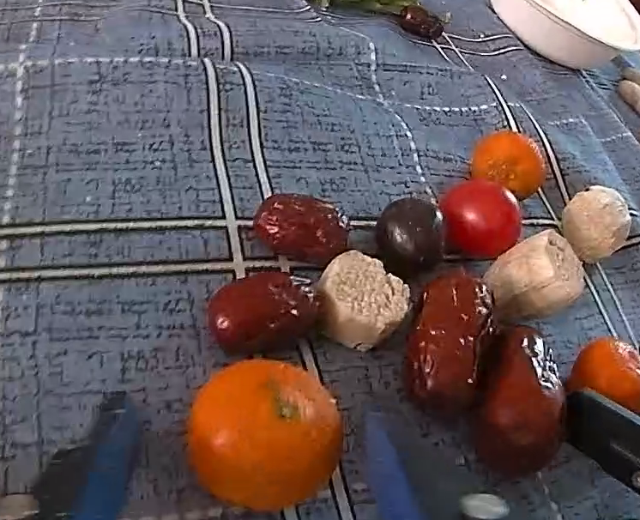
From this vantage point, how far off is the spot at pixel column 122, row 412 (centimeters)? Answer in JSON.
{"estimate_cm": 10}
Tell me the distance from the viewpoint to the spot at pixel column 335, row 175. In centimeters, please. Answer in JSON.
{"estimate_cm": 20}
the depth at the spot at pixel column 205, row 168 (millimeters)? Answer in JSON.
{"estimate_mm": 177}
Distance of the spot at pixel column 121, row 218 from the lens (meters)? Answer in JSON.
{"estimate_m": 0.15}
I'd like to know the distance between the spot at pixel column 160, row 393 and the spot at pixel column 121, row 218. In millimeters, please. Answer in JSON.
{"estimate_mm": 58}
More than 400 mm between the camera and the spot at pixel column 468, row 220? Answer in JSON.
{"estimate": false}
